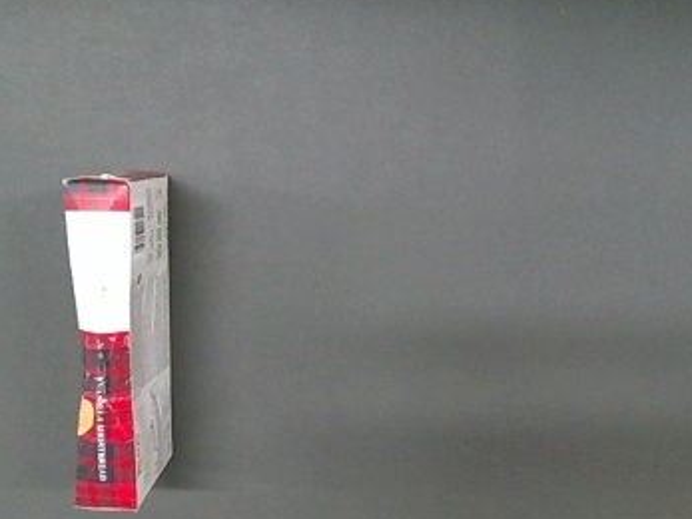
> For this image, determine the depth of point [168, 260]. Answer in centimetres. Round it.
I'd estimate 54 cm.
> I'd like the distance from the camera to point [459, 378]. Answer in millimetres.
551 mm.
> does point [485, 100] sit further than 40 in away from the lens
No.
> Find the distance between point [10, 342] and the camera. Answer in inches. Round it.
22 in.
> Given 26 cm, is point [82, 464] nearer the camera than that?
No.
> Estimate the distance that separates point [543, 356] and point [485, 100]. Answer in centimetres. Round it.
I'd say 18 cm.
